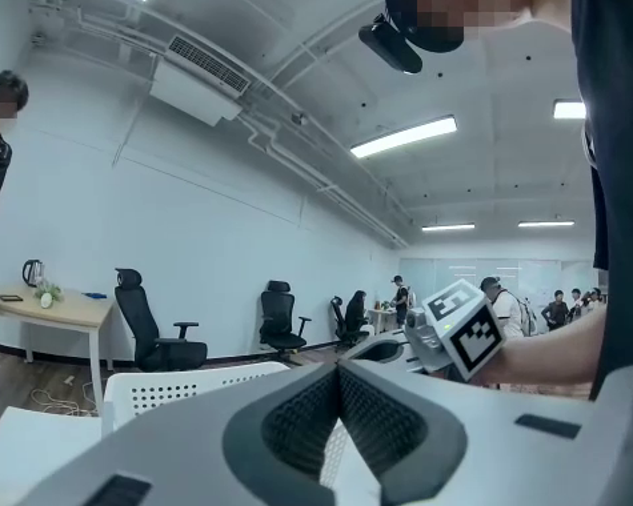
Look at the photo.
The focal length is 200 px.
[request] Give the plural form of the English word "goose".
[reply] Geese
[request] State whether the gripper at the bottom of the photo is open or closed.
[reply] Closed or nearly closed
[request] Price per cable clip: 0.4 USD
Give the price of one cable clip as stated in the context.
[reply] One cable clip costs 0.4 USD.
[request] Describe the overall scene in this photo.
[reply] This is a wide-angle view of a bright indoor room with white walls, exposed ceiling pipes and long ceiling lights. Black office chairs and a desk stand along the left wall, and several people are visible in the background. In the foreground are a grey gripper, a white perforated basket and an arm beside a device with black-and-white square markers.
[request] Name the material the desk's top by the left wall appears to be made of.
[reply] Light-coloured wood or wood laminate
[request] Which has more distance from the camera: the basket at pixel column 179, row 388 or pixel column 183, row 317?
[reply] pixel column 183, row 317
